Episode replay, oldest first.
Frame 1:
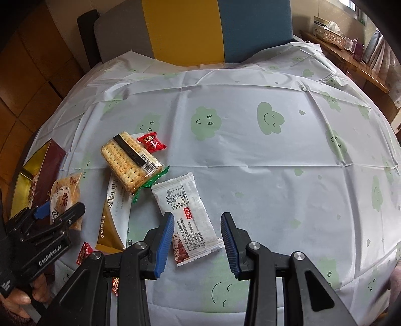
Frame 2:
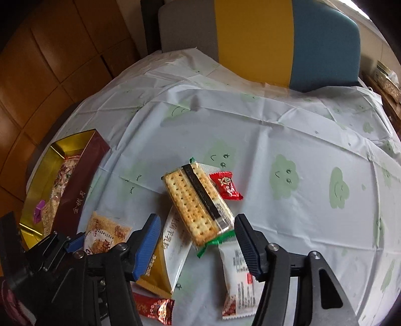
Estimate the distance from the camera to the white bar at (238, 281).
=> The white bar at (238, 281) sits about 12.3 cm away.
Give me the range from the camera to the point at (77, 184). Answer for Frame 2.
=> Roughly 19.3 cm from the viewpoint.
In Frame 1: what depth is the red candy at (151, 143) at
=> About 19.2 cm.
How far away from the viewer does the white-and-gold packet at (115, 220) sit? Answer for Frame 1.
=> About 15.4 cm.
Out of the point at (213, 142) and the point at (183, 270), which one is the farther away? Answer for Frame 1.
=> It's the point at (213, 142).
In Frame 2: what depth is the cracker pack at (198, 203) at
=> 15.8 cm or so.
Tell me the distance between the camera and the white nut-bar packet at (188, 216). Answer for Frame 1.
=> 14.8 cm or so.
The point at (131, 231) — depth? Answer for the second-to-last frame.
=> The depth is 15.8 cm.
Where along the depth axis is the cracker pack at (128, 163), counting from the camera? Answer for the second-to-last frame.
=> It's about 16.9 cm away.
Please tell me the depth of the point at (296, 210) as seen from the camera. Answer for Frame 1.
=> Roughly 14.2 cm from the viewpoint.
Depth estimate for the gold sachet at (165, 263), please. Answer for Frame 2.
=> Estimated at 14.3 cm.
